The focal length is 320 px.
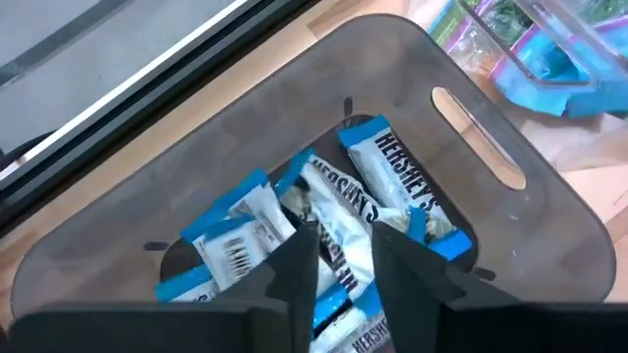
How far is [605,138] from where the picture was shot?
7.63 inches

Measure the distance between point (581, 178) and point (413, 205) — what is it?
111 mm

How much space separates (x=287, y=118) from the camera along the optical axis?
0.211 m

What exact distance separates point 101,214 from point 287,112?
140mm

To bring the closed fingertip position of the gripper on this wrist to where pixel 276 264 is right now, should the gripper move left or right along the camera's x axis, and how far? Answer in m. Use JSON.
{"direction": "left", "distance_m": 0.019}

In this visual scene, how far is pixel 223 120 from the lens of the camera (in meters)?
0.214

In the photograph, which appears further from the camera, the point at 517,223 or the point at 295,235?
the point at 517,223

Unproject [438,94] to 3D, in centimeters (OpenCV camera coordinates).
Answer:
(8.0, -5.6, 20.8)

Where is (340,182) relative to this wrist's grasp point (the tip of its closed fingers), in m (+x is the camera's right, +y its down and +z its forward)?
(0.003, -0.017, 0.066)

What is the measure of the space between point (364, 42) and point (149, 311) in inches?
5.45

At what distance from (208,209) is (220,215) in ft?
0.071

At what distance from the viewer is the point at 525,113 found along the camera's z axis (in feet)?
0.658

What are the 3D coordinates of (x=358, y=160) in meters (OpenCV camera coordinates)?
(0.025, -0.011, 0.188)

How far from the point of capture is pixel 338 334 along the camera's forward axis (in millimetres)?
163

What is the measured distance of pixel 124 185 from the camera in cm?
21.0

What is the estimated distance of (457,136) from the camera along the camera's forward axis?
0.202 metres

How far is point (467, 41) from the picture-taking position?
0.212 meters

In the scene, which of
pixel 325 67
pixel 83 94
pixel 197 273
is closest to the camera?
pixel 325 67

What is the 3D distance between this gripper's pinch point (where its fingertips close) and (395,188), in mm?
74

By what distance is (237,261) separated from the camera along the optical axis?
0.180m

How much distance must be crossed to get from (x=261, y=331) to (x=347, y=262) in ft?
0.419

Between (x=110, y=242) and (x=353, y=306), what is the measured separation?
0.160 metres

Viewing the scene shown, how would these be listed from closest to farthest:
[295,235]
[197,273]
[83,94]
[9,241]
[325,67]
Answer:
[295,235], [325,67], [197,273], [9,241], [83,94]

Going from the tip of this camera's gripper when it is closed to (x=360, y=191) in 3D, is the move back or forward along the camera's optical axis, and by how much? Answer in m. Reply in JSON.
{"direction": "forward", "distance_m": 0.060}

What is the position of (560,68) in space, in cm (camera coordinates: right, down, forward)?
(14.4, -6.6, 18.5)

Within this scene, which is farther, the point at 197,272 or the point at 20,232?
the point at 20,232

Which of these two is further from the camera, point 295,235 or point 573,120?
point 573,120
